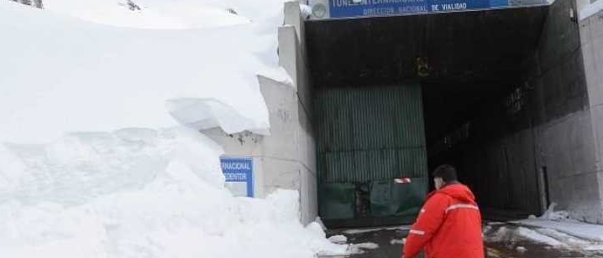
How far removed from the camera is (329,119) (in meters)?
25.4

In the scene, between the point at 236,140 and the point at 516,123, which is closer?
the point at 236,140

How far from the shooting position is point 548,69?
70.9 feet

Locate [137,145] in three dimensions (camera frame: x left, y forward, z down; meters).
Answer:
(2.85, 10.63, 0.29)

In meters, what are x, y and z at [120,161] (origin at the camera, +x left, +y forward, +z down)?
(2.99, 10.10, 0.53)

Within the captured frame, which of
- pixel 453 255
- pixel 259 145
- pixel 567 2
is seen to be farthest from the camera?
pixel 567 2

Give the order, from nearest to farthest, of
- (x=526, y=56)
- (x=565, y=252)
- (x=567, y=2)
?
(x=565, y=252) → (x=567, y=2) → (x=526, y=56)

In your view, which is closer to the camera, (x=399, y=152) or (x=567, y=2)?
(x=567, y=2)

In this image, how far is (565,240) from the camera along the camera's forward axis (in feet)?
46.2

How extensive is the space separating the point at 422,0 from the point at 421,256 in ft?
34.2

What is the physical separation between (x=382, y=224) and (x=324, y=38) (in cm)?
765

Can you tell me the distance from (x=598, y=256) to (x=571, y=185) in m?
9.44

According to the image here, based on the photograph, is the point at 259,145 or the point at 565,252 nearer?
the point at 565,252

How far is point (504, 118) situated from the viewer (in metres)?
28.1

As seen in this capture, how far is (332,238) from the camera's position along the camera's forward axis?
1677 centimetres

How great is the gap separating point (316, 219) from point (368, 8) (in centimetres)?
738

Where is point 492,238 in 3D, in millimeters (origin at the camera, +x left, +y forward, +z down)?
(-4901, 15819, 2814)

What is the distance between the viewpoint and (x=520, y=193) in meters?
26.8

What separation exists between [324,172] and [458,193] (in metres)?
20.4

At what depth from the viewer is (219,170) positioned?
12306 millimetres

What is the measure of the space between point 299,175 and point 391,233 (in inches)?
190

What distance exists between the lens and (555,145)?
21.5 m

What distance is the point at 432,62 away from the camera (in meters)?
24.0
